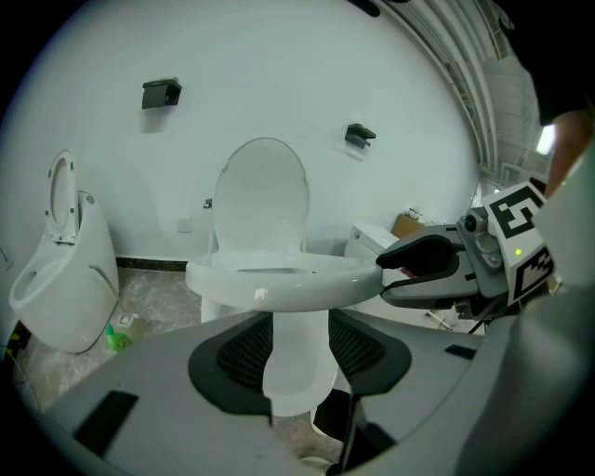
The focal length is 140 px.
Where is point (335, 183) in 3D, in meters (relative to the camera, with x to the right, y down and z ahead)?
(0.234, -0.371, 0.874)

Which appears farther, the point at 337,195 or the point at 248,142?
the point at 337,195

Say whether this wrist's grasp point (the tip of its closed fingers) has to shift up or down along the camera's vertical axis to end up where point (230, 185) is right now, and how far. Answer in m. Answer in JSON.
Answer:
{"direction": "up", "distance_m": 0.233}

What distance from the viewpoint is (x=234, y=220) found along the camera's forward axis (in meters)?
0.458

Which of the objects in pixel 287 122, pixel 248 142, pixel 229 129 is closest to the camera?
pixel 248 142

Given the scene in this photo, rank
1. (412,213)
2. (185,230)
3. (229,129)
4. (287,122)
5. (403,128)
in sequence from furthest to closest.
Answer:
(412,213) > (403,128) > (185,230) > (287,122) > (229,129)

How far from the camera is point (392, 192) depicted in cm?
107.3

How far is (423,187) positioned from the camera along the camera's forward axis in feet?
3.874

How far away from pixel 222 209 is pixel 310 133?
0.636 meters

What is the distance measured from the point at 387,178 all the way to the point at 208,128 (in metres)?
1.245

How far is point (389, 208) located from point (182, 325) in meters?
1.683

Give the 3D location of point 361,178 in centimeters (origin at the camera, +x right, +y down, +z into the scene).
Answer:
(44.0, -44.3, 91.1)

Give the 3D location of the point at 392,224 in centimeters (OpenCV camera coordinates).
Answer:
(94.2, -15.6, 126.8)

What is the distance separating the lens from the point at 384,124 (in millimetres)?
748

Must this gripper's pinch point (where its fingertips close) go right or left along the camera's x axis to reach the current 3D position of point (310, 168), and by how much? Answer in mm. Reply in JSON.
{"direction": "right", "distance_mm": 60}

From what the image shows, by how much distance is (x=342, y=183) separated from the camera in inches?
35.03

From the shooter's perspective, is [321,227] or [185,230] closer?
[185,230]

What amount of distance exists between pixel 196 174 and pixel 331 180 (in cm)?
78.3

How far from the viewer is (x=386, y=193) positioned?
1.052m

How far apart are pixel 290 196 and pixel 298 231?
138 millimetres

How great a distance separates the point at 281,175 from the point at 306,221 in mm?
202

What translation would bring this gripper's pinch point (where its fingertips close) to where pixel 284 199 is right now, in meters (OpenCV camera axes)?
(-0.062, -0.204, 0.399)

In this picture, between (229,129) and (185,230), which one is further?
(185,230)

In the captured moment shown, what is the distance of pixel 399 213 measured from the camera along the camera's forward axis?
4.010 feet

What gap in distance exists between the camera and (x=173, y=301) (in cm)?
59.0

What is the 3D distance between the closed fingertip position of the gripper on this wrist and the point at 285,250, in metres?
0.451

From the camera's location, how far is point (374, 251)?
75.6cm
